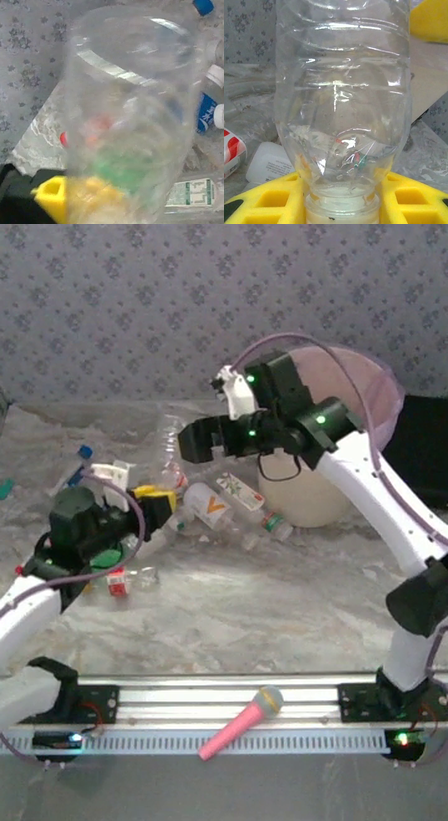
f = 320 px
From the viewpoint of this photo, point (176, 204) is 36.0 cm away.
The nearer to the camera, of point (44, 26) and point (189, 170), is point (189, 170).
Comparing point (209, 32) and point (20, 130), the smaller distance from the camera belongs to point (209, 32).
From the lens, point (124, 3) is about 64.5 cm away.
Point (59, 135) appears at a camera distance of 62.3 cm.
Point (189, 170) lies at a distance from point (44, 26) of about 42.1 cm.
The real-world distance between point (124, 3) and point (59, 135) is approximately 29.2 cm.
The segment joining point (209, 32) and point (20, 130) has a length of 46.9 cm.
